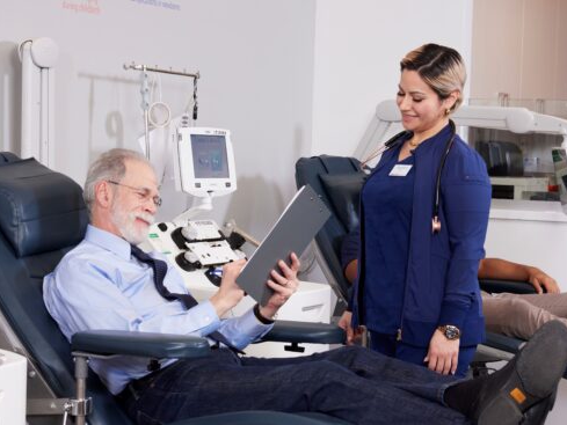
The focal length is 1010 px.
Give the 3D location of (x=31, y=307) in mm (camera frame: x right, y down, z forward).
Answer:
(-556, 210, 2255)

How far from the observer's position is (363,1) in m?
4.44

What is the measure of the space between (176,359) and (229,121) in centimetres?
183

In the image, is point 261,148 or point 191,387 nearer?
point 191,387

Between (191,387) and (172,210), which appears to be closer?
(191,387)

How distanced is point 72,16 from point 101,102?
0.96 ft

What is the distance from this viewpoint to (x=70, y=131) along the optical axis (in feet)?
10.4

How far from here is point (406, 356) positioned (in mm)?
2409

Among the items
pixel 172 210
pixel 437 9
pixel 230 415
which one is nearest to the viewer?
pixel 230 415

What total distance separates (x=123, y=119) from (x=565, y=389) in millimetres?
1827

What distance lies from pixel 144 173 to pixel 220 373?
0.52 m

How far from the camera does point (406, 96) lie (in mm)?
2411

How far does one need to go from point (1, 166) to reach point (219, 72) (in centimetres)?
158

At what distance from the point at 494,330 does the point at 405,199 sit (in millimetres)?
972

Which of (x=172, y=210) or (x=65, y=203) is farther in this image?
(x=172, y=210)

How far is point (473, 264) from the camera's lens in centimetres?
233

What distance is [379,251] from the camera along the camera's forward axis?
2.45 meters

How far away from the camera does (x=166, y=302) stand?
2402 mm

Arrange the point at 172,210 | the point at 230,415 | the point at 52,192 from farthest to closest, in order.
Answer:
the point at 172,210
the point at 52,192
the point at 230,415

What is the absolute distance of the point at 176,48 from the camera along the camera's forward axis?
3641 mm

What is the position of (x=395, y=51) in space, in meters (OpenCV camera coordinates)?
(0.49, -0.70, 4.39)

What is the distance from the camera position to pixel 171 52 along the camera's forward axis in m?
3.61

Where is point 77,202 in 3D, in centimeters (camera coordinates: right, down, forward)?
(-51, -3, 250)
